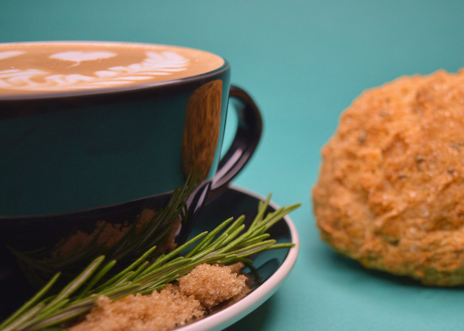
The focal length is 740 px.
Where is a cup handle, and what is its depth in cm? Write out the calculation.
Location: (239, 140)
Endpoints: (224, 188), (250, 97)
Size in pixels = sqrt((250 - 224)^2 + (188 - 97)^2) = 95 px
Actual size: about 3.4 cm
Distance from the camera = focal length * actual size / size in pixels = 740 * 3.4 / 95 = 26.5 cm
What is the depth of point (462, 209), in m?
0.249
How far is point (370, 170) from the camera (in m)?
0.267
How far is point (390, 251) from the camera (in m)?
0.257
